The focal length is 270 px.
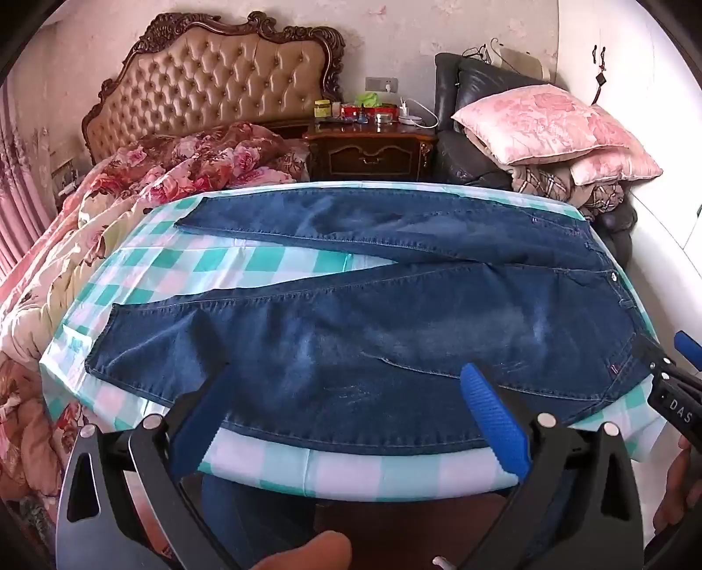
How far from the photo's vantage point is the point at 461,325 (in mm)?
307

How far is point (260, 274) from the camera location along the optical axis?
1.292 feet

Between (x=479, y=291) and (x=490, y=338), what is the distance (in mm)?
71

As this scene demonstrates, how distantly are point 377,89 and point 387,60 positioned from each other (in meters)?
0.20

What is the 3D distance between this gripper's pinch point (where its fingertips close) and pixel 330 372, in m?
0.16

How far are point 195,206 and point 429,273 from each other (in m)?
0.61

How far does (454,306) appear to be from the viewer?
1.062 feet

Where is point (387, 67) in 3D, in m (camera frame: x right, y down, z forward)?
(0.201, -1.202, 1.119)

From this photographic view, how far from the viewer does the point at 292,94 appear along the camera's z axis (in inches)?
47.26

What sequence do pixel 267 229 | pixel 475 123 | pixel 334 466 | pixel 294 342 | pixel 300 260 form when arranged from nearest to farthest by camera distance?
1. pixel 334 466
2. pixel 294 342
3. pixel 300 260
4. pixel 267 229
5. pixel 475 123

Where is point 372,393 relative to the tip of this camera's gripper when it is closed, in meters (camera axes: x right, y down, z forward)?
(0.023, 0.075, 0.130)

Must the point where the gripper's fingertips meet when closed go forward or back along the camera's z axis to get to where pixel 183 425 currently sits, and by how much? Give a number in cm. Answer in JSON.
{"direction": "back", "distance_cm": 6.7}

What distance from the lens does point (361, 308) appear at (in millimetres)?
335

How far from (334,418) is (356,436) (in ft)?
0.10

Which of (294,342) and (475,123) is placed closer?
(294,342)

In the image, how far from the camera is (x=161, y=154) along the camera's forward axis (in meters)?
1.16

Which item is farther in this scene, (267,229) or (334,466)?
(267,229)

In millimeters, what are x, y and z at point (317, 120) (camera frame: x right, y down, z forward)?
(-172, -851, 1197)

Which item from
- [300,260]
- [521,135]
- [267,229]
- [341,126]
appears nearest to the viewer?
[300,260]

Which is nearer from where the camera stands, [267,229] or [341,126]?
[267,229]

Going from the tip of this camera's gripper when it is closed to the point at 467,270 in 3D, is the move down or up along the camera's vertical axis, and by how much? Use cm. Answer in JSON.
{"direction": "up", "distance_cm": 5.6}

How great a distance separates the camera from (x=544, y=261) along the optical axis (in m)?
0.33

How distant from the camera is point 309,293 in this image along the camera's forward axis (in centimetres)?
35.7

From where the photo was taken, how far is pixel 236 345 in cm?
30.9

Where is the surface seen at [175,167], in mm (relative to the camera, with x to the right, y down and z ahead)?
(-727, -489, 868)

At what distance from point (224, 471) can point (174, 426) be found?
22.5 cm

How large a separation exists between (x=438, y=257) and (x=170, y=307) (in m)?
0.42
